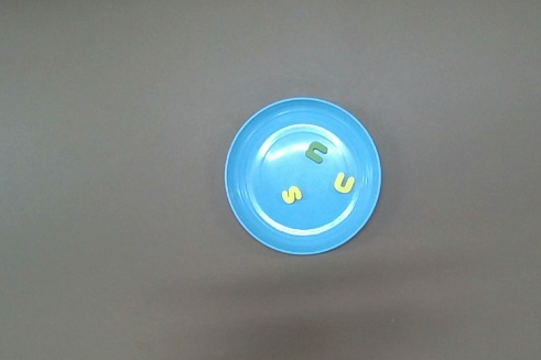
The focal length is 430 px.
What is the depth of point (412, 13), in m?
0.530
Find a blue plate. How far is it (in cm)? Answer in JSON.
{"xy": [303, 165], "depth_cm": 55.5}
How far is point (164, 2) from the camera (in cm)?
54.1
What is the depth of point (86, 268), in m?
0.590
